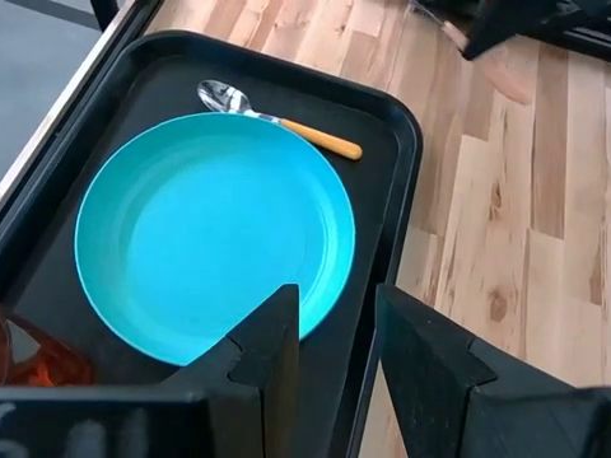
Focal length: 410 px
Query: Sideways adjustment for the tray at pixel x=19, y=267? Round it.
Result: 11 in to the left.
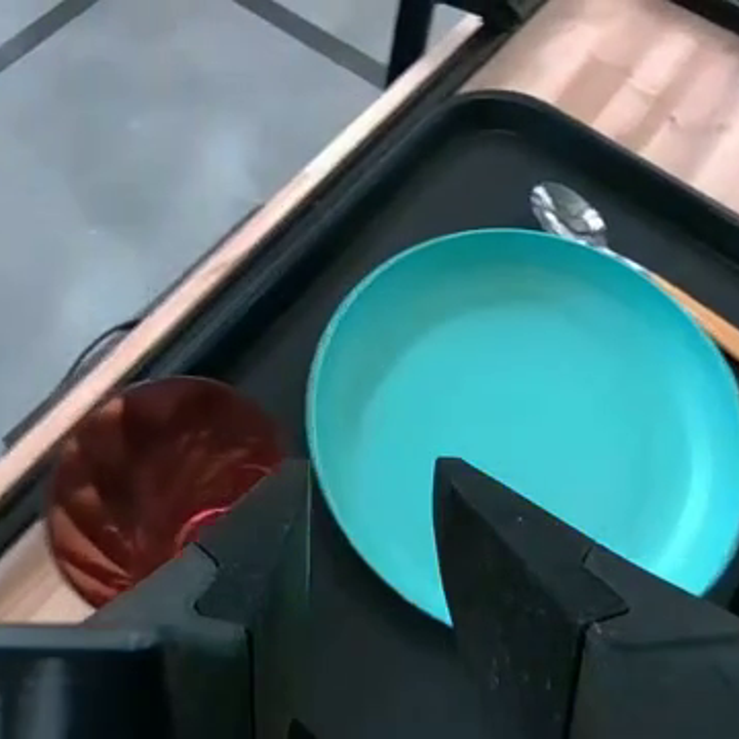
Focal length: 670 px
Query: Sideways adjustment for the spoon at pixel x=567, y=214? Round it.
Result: 6 in to the right.
